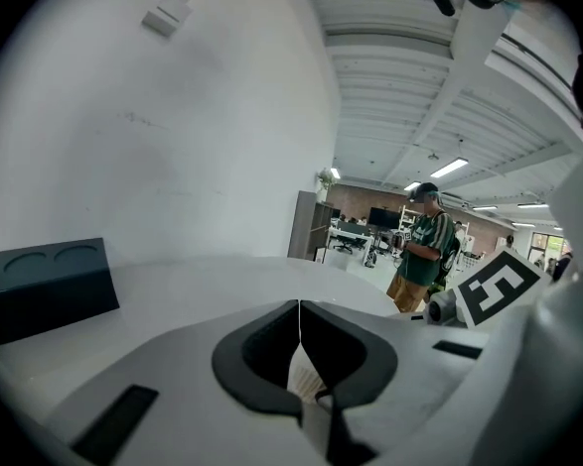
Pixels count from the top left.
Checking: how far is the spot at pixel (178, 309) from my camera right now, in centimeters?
Around 20.0 centimeters

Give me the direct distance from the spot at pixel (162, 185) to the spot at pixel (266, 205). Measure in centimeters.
Around 46.4 centimeters

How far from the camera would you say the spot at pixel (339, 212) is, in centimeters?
Around 429.2 centimeters

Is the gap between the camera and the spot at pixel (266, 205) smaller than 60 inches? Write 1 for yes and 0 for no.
1

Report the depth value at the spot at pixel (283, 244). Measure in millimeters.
Around 993 millimeters

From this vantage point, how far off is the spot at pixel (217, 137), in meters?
Around 0.369 meters

